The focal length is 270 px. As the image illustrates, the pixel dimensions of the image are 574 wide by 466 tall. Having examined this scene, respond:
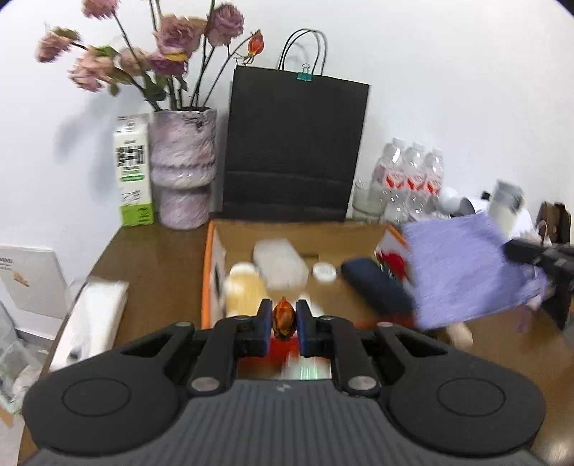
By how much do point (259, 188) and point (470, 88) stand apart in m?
0.669

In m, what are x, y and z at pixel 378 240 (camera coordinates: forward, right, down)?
(0.510, 0.183, -0.002)

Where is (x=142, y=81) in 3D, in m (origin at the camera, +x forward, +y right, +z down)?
(0.366, -0.254, -0.285)

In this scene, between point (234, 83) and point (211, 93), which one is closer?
point (234, 83)

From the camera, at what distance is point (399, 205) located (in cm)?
65.3

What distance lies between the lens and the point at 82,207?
58.3 cm

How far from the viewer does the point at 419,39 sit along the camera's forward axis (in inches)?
18.28

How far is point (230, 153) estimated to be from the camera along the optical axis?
472 millimetres

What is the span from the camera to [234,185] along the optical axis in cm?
50.4

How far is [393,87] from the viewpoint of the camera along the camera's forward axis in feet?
1.754

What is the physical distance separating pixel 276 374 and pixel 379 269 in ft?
0.838

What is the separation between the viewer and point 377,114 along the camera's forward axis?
0.568 metres

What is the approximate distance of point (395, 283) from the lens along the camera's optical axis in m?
0.405

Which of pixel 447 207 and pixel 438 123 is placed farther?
pixel 447 207

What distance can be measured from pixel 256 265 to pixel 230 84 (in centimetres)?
37.9

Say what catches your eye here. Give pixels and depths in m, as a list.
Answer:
- white block (97, 315): 0.271 m
- yellow soft toy (244, 287): 0.308 m
- black paper bag (294, 151): 0.487 m
- dark blue case (377, 287): 0.393 m
- white cap (324, 273): 0.448 m
- green-and-white carton (133, 172): 0.467 m

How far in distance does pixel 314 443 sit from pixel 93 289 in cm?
38.6

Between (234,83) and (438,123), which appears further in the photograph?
(438,123)
